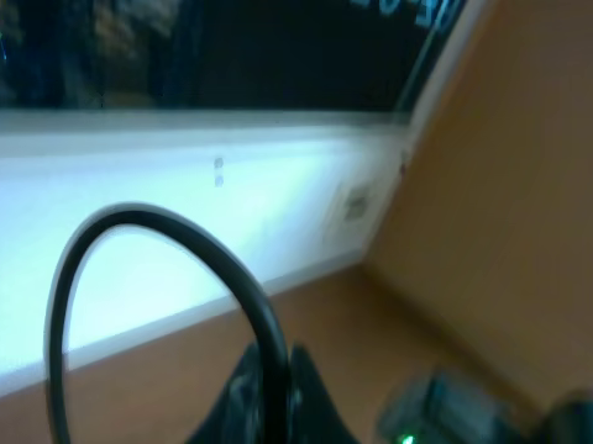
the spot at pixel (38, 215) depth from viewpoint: 0.457m
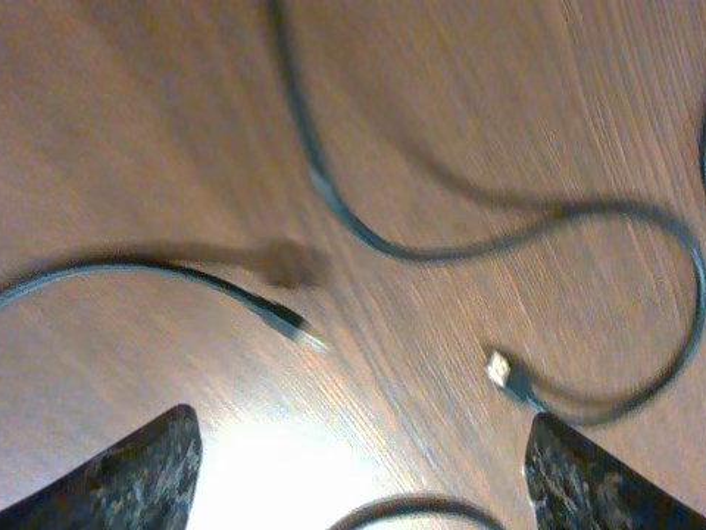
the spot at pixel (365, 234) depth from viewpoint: 0.232m
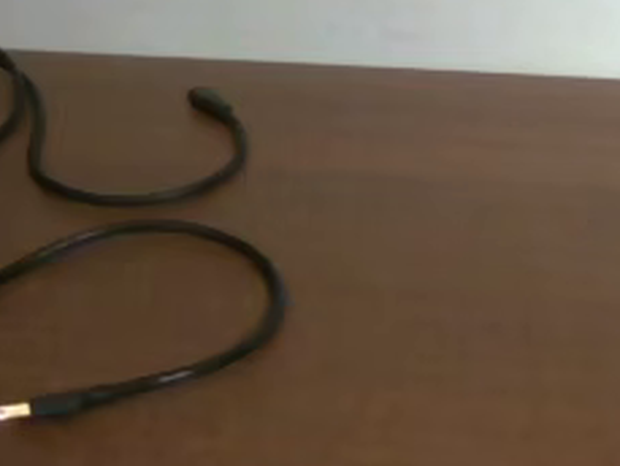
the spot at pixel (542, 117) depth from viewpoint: 0.550m
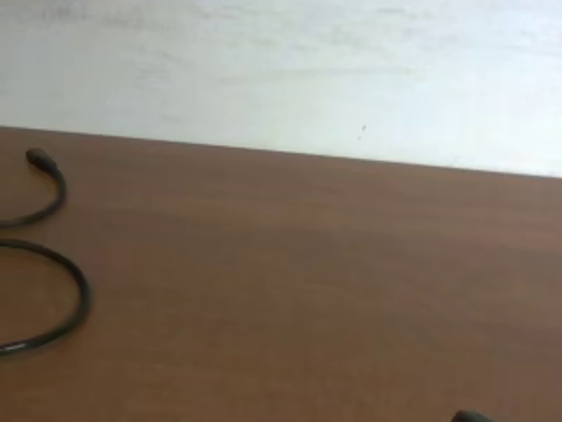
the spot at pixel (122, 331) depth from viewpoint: 0.360m
